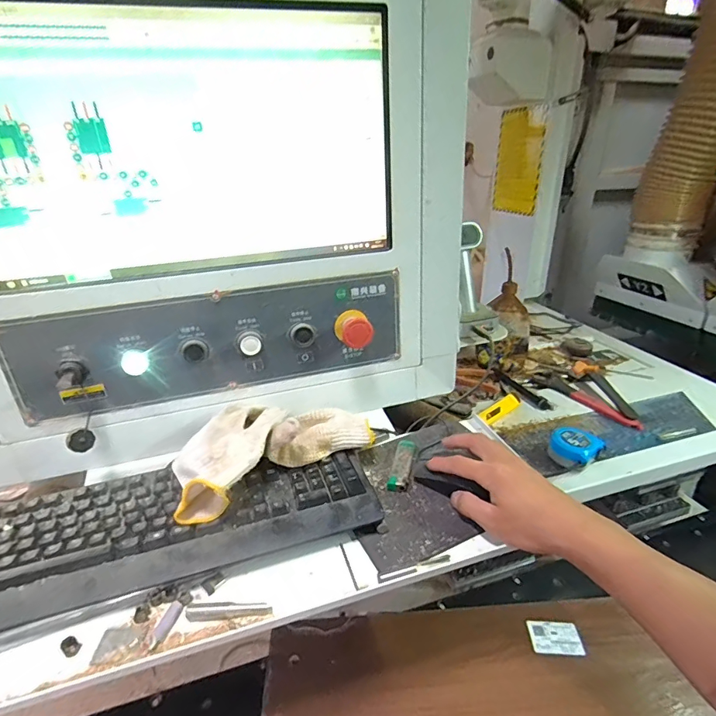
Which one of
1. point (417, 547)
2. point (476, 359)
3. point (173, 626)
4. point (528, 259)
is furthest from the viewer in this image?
point (528, 259)

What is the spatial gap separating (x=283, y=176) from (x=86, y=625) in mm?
478

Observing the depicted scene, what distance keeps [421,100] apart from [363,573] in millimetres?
506

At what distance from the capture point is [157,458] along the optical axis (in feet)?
1.807

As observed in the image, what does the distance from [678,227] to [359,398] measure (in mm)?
941

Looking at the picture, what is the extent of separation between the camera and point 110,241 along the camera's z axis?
1.505 ft

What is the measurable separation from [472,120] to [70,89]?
2286mm

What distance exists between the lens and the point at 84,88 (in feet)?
1.317

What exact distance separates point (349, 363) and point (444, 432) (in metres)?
0.164

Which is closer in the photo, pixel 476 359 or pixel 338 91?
pixel 338 91

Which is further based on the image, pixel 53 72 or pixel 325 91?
pixel 325 91

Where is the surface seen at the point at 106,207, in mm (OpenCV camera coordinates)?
(-258, -155, 445)

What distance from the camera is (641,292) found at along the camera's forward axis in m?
1.175

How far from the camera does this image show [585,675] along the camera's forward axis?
0.508 metres

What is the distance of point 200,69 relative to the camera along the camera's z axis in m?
0.424

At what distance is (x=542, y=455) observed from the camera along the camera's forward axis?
27.76 inches

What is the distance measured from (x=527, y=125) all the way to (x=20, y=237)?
1264 mm

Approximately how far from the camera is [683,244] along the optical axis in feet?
3.448

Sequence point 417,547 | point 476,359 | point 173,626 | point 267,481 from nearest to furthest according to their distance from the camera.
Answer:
point 173,626 < point 417,547 < point 267,481 < point 476,359

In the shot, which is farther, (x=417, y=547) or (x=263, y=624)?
(x=417, y=547)

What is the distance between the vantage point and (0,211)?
0.421 meters

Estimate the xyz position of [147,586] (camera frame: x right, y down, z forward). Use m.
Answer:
(-0.191, 0.208, 0.395)

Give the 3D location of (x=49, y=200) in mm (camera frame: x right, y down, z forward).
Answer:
(-305, -156, 429)
